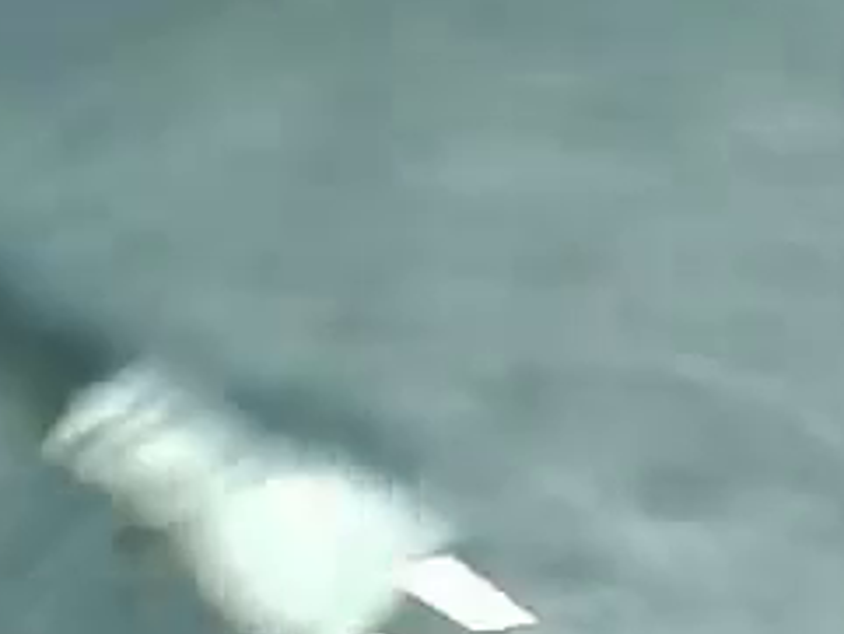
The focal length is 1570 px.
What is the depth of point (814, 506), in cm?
18.5
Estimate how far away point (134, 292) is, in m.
0.17
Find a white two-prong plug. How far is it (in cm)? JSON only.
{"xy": [309, 548], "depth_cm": 18.5}
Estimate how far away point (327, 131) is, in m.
0.17
